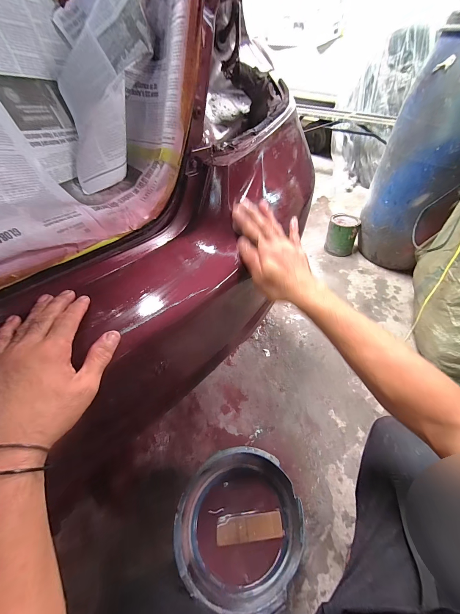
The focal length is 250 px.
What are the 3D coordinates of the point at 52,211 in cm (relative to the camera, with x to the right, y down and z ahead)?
(-24.4, -13.2, 35.2)

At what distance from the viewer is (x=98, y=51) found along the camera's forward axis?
36.3 centimetres

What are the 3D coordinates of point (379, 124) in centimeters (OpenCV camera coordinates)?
(99.8, -121.2, 162.0)

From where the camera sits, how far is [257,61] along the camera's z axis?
566 mm

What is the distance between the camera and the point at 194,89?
0.343 meters

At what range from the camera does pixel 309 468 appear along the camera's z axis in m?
0.749

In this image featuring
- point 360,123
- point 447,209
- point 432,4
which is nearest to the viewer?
point 447,209

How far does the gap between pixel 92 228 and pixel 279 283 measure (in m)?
0.288

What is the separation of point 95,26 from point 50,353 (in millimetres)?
443

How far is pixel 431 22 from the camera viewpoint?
1.262 meters

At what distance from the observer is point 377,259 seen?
1.355m

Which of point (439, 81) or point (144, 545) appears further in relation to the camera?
point (439, 81)

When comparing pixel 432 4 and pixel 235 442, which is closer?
pixel 235 442

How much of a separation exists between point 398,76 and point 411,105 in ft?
3.076

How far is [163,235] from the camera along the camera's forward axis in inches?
16.74

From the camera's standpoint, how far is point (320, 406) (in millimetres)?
881

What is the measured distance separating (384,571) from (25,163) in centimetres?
79.3

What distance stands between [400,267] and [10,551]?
1582 mm

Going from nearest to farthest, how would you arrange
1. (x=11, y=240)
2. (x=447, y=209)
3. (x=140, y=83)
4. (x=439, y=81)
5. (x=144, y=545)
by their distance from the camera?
1. (x=11, y=240)
2. (x=140, y=83)
3. (x=144, y=545)
4. (x=439, y=81)
5. (x=447, y=209)

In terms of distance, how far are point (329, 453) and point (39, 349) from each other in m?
0.827

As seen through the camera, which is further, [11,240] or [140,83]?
[140,83]

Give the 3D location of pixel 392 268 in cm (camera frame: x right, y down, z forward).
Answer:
(88.4, -20.9, 133.5)

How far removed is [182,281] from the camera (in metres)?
0.387
